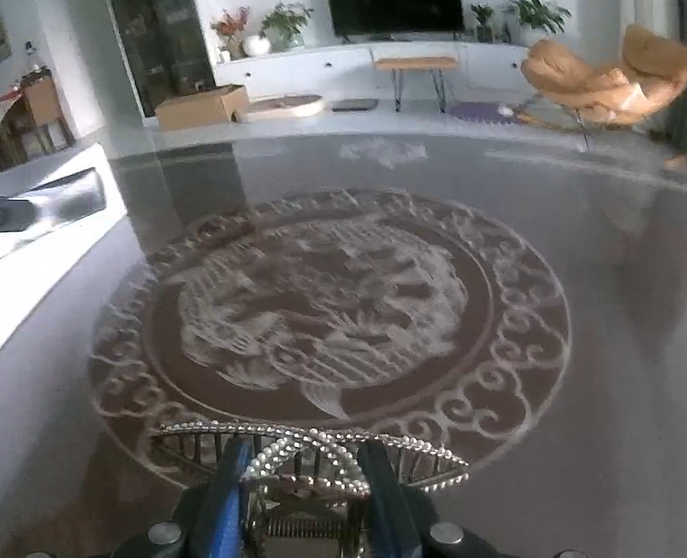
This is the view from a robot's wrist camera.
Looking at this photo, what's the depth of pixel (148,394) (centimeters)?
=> roughly 23.4 centimeters
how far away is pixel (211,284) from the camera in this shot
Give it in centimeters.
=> roughly 31.9 centimeters
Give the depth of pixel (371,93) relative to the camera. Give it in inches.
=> roughly 108.4 inches
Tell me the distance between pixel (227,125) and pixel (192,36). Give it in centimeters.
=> roughly 97.2 centimeters
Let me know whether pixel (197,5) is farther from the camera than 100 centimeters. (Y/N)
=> Y
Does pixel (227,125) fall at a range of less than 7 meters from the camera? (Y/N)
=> Y
